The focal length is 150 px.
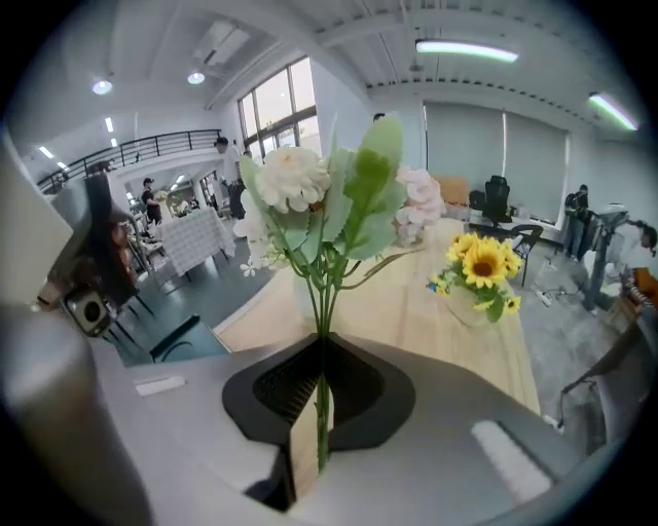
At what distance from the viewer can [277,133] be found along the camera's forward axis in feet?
13.248

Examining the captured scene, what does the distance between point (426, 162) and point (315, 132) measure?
118.94 inches

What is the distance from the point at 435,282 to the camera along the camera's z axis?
0.285 m

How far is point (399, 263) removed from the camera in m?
0.503

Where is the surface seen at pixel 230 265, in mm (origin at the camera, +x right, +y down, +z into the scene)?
(-1180, 93, 1728)

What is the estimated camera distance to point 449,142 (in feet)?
7.261

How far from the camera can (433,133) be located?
7.498 feet

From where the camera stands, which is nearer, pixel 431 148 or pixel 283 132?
pixel 431 148

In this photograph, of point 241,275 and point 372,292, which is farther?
point 241,275

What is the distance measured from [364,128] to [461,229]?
340.7 centimetres

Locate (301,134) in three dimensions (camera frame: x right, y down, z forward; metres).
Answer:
(-0.737, -3.638, 3.807)

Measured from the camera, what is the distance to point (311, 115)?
3394mm

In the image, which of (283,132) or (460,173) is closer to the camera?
(460,173)

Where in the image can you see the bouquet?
(335,196)

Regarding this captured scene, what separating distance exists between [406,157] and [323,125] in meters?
2.104

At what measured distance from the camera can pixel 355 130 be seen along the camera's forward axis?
9.470 ft

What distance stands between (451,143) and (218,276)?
15.054 ft

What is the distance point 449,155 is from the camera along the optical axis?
92.52 inches
